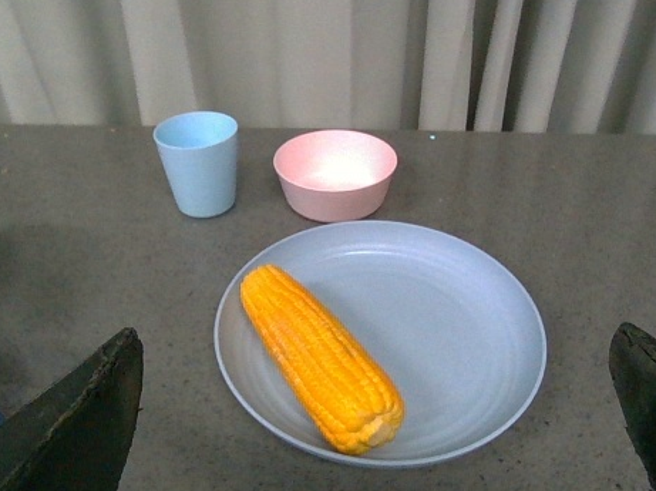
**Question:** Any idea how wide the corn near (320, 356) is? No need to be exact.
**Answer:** Around 0.05 metres.

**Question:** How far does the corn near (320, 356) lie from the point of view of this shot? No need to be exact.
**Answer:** Around 0.34 metres.

